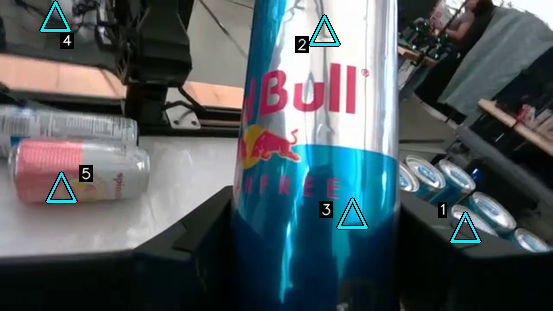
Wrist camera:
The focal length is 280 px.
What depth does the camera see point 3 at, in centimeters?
7.1

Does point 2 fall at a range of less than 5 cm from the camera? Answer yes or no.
no

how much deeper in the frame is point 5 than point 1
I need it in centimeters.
19.9

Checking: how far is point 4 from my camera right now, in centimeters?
164.7

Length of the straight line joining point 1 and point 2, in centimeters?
6.7

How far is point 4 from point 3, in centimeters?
222.8

